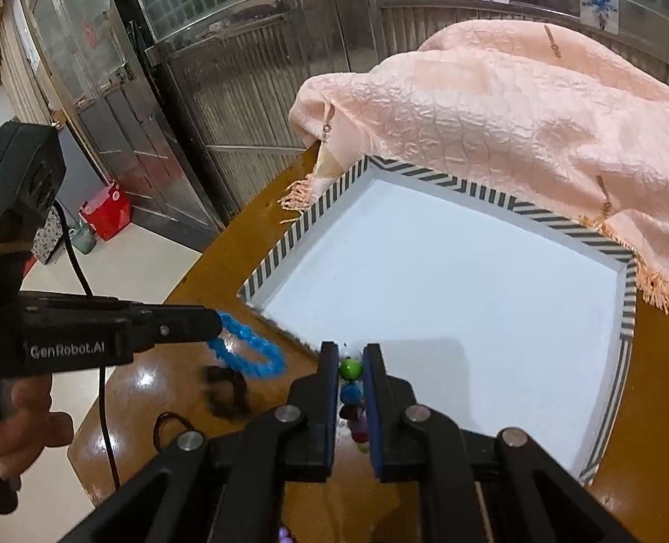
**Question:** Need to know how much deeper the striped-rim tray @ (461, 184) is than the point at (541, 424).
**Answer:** 12.4 centimeters more distance.

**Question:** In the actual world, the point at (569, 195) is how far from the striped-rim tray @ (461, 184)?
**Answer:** approx 13.5 centimeters

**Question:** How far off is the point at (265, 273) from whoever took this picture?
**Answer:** About 29.9 centimeters from the camera.

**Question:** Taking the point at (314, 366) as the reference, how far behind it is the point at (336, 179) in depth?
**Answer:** 10.0 centimeters more distance.

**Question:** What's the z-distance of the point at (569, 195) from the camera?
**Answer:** Roughly 27.6 centimeters from the viewpoint.

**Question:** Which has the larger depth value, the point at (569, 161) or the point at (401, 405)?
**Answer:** The point at (569, 161), I'd say.

